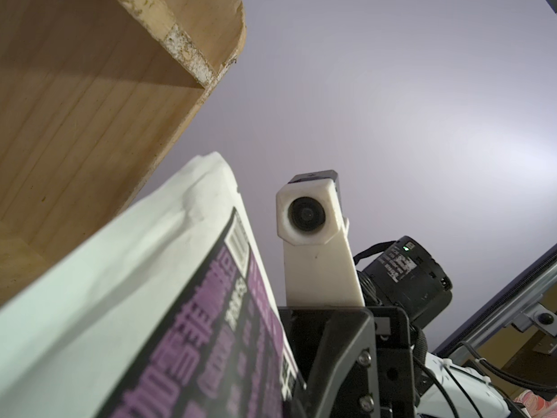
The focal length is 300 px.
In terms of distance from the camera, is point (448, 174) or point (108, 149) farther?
point (448, 174)

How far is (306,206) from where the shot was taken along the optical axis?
172mm

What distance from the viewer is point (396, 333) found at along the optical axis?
0.168 meters

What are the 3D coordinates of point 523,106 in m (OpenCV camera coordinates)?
(0.444, -0.172, 0.585)

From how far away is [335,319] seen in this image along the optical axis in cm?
14.6

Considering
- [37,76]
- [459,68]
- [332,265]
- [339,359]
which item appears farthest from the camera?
[459,68]

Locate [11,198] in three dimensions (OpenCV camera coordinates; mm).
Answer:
(-226, -8, 248)

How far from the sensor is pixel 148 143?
0.239 metres

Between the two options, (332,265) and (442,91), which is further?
(442,91)

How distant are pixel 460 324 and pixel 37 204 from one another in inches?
29.64

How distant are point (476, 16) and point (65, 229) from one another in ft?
2.265

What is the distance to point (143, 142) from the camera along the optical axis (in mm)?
239

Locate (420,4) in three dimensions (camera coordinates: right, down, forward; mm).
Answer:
(239, -321, 550)

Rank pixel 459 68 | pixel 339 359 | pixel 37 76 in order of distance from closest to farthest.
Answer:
pixel 339 359, pixel 37 76, pixel 459 68

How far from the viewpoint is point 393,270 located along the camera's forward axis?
247 millimetres

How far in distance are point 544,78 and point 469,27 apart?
0.535 feet

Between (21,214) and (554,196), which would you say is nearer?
(21,214)

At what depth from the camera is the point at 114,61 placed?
0.759 ft

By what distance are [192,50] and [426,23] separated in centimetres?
52.4

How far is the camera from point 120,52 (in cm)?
23.0

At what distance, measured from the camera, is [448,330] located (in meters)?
0.650

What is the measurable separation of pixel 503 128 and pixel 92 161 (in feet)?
2.202

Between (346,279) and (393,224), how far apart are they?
47.8 centimetres
